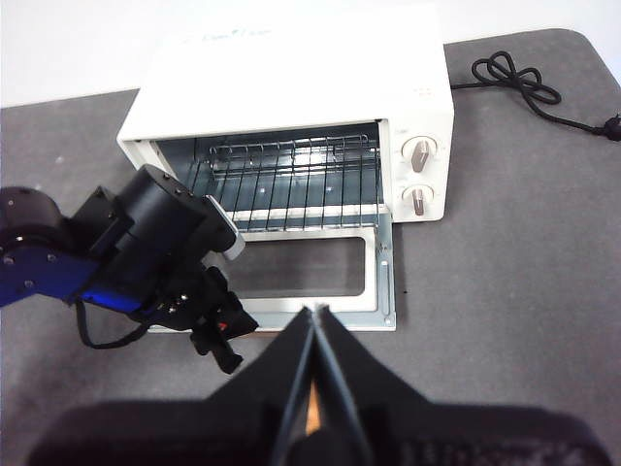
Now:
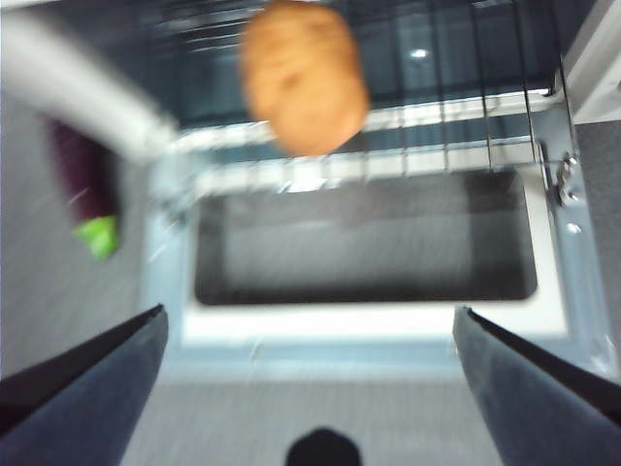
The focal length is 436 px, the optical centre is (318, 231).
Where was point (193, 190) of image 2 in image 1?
hidden
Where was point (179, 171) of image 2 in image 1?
hidden
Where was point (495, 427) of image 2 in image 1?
on the gripper
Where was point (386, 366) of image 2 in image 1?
hidden
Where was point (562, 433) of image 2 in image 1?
on the gripper
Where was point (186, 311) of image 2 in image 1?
hidden
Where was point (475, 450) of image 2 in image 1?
hidden
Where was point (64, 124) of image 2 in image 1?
hidden
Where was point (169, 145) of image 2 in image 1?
hidden
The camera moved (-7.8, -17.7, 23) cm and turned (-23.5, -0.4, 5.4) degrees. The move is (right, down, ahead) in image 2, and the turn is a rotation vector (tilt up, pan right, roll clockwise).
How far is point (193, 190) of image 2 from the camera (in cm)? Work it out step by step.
Match in image 1: hidden, so can't triangulate
Depth by eye ≈ 33.7 cm
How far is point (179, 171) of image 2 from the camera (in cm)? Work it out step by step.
Match in image 1: hidden, so can't triangulate
Depth by eye ≈ 32.5 cm
